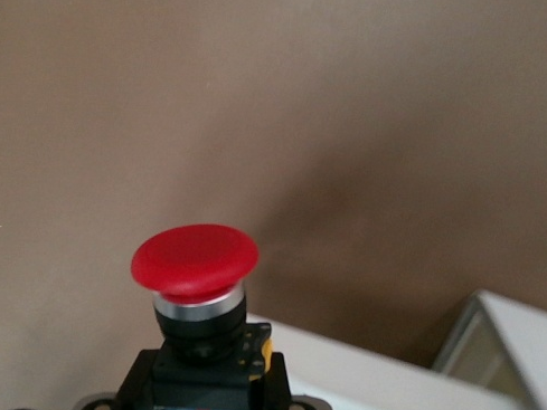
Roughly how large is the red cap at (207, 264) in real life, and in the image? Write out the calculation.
True size ≈ 3.7 cm
Endpoints: (131, 264), (255, 264)
Size in pixels = 255 − 131 = 124 px
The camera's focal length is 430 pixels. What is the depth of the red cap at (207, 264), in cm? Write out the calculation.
Depth = focal length × true size / size in pixels = 430 × 3.7 / 124 = 12.8 cm
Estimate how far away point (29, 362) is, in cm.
61.1
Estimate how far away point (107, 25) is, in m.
0.413
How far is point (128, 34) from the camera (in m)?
0.412
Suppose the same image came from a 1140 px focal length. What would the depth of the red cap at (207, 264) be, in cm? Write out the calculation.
Depth = focal length × true size / size in pixels = 1140 × 3.7 / 124 = 34.0 cm
